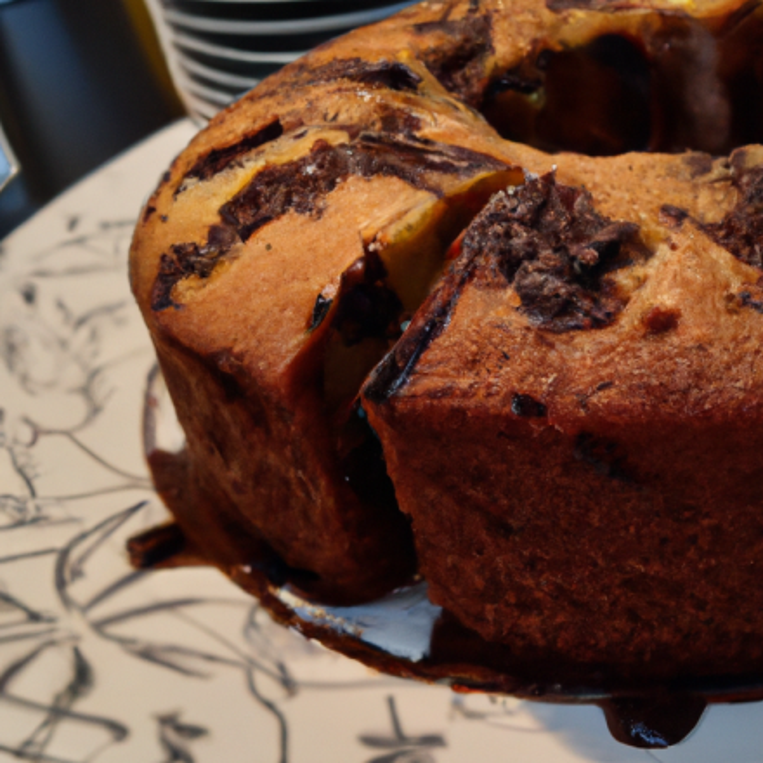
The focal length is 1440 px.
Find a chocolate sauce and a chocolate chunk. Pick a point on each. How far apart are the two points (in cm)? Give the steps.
Chocolate sauce: pixel (652, 718), depth ≈ 28.3 cm
Chocolate chunk: pixel (342, 167), depth ≈ 29.8 cm
Difference in the image plane ≈ 12.8 cm
Depth difference = 29.8 - 28.3 = 1.5 cm
Straight-line distance = sqrt(difference in the image plane^2 + depth difference^2) = sqrt(12.8^2 + 1.5^2) = 12.9 cm
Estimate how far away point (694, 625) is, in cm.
28.5
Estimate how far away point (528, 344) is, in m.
0.262
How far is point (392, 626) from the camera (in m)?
0.303
